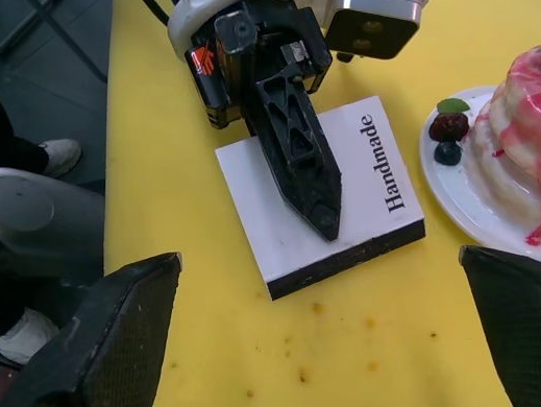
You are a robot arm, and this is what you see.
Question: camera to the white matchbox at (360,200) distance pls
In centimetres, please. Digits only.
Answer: 18.9

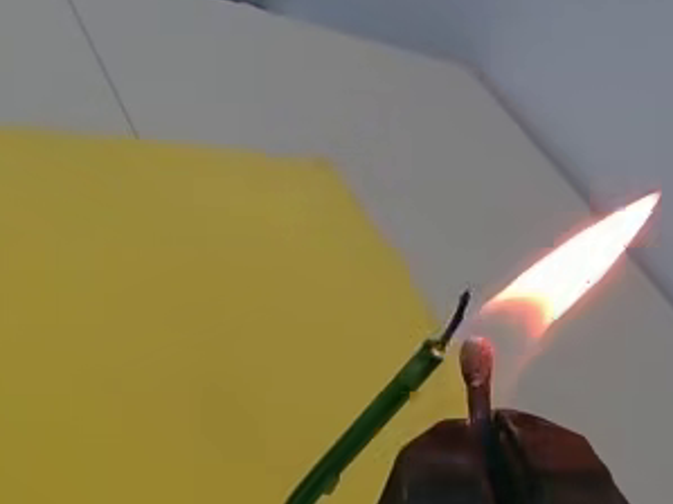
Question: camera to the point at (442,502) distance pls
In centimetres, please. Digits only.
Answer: 7.2

